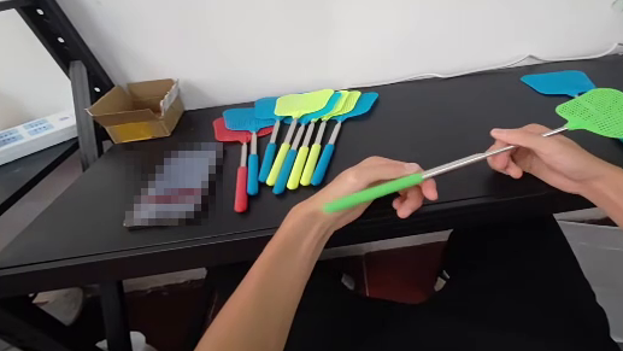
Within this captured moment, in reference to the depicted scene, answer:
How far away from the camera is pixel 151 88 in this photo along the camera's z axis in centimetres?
73.9

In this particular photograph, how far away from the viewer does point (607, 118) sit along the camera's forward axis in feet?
1.143

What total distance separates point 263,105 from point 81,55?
318 mm

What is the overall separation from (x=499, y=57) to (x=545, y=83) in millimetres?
115

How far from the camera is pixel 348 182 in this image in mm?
351

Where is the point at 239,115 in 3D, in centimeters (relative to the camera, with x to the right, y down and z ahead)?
(-12.2, -13.8, 67.8)

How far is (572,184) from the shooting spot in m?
0.370

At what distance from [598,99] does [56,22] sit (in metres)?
0.794

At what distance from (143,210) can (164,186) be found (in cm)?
4.2

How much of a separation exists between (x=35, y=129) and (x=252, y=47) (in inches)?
16.02

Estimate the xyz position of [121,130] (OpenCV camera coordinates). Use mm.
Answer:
(-296, -99, 663)

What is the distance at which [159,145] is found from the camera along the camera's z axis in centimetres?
64.5

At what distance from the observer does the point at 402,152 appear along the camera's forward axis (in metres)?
0.537

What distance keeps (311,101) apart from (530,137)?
1.323 feet

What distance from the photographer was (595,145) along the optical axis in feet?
1.421

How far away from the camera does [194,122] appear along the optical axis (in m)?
0.707

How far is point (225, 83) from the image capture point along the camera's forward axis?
2.336ft

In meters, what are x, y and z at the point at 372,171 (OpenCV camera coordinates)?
(0.055, -0.005, 0.346)
